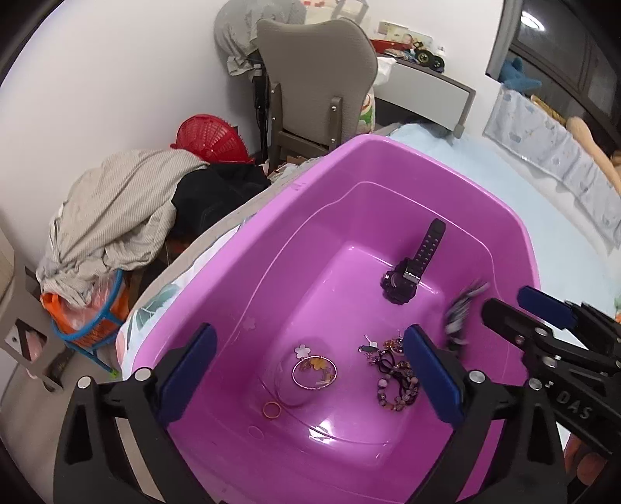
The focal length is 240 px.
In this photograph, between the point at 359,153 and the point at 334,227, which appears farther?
the point at 334,227

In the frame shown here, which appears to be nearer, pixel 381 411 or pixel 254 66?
pixel 381 411

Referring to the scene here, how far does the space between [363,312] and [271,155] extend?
2.908 feet

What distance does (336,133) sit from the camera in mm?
717

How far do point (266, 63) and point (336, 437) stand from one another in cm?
101.9

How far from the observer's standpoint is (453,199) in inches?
10.21

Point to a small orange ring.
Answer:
[272, 409]

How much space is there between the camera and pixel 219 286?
12.8cm

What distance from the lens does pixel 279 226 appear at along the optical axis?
0.552 feet

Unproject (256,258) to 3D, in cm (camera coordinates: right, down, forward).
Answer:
(-3.6, 0.0, 15.7)

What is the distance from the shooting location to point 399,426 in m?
0.229

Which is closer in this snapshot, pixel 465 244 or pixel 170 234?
pixel 465 244

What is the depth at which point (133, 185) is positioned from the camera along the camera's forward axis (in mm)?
560

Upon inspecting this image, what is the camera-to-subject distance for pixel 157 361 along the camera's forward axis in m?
0.093

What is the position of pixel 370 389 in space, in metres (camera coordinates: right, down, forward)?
(0.074, 0.162, 0.258)

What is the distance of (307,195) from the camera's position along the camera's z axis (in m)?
0.189

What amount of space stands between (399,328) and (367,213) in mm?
173

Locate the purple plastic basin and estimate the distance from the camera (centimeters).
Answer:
[388,163], 27.5 centimeters

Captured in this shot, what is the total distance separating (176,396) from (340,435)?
237mm
